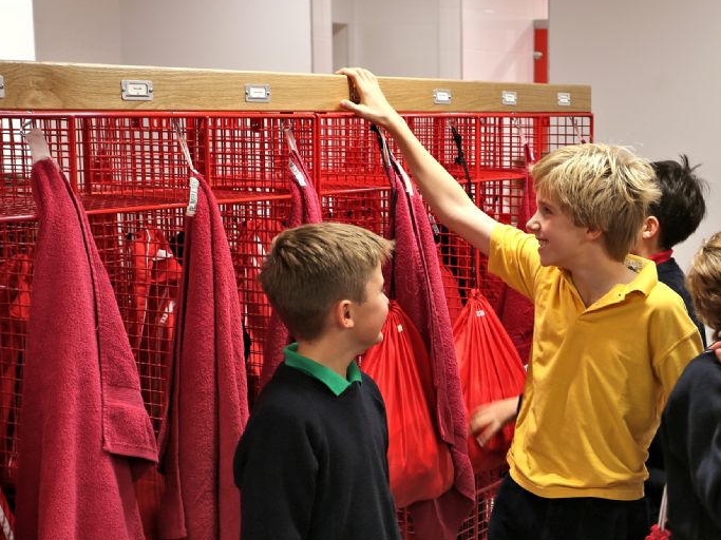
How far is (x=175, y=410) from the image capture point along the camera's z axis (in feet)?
6.30

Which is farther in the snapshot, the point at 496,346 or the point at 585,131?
the point at 585,131

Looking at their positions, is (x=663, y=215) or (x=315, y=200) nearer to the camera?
(x=315, y=200)

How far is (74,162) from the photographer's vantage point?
1.93 meters

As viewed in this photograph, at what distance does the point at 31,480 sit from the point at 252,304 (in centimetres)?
72

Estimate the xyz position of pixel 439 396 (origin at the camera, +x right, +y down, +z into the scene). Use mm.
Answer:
(184, 293, 2349)

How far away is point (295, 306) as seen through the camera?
67.8 inches

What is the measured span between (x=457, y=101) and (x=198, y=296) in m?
1.12

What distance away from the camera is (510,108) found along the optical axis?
116 inches

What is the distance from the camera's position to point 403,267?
2340 mm

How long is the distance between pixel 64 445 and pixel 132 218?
2.57 ft

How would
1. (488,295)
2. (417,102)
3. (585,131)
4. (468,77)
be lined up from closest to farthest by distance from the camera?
(417,102) < (488,295) < (585,131) < (468,77)

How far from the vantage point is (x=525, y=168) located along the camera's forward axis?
10.1 ft

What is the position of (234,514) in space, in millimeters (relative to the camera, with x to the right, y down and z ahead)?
(-240, 467, 1928)

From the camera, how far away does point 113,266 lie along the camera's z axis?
2.31 metres

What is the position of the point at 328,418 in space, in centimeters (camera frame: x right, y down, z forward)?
(-5, 24, 164)

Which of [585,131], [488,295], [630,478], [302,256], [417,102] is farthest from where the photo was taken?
[585,131]

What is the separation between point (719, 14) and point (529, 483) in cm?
252

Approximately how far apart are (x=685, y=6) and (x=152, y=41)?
2750 millimetres

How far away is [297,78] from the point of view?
220cm

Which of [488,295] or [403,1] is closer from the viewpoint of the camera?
[488,295]

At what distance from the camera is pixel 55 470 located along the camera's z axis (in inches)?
65.3

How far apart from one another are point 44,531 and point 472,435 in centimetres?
116
